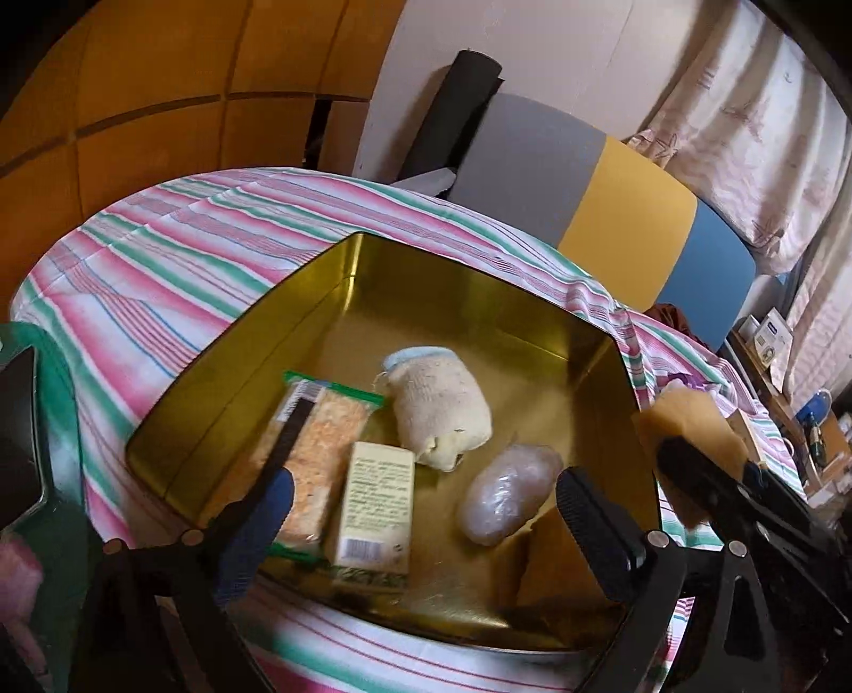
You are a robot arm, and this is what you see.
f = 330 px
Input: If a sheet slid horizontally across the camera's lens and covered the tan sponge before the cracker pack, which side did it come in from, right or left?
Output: right
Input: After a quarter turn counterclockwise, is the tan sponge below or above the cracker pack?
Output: above
